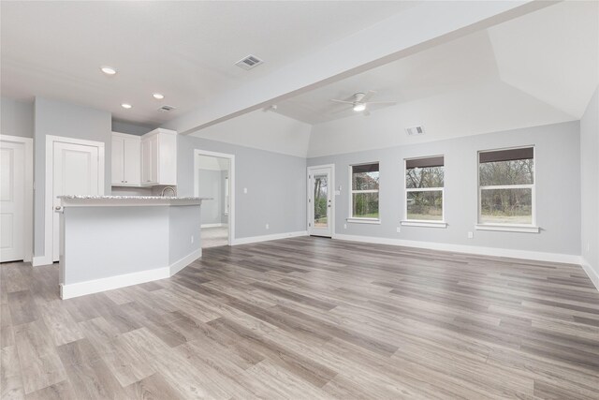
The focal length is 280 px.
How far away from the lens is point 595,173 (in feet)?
11.1

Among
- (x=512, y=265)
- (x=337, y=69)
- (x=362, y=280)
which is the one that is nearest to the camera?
(x=337, y=69)

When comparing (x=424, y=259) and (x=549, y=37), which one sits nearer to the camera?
(x=549, y=37)

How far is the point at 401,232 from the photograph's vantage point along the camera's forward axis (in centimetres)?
639

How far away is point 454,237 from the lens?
5645mm

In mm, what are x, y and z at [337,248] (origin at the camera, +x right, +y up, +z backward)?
(822, -1056, -6000)

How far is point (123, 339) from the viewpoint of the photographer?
2047 mm

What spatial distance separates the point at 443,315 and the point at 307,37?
299cm

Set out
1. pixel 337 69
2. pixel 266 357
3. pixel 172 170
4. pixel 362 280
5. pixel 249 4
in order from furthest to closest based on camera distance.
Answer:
pixel 172 170 > pixel 362 280 > pixel 337 69 > pixel 249 4 > pixel 266 357

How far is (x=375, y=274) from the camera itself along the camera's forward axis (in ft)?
12.8

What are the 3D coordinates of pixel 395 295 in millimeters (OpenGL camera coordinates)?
(1048, -1043, -3021)

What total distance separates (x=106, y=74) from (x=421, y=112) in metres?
5.27

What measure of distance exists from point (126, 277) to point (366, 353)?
2.87m

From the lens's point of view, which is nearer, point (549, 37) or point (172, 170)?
point (549, 37)

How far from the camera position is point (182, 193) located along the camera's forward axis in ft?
18.4

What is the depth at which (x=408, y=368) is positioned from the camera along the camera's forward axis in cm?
172

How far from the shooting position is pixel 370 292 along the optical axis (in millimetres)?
3107

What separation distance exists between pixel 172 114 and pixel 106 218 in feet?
9.40

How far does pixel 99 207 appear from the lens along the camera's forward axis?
308 cm

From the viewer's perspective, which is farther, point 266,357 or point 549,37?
point 549,37

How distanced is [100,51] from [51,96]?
2079 millimetres

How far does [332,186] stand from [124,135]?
198 inches

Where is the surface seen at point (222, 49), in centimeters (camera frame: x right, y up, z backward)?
(-86, 168, -309)
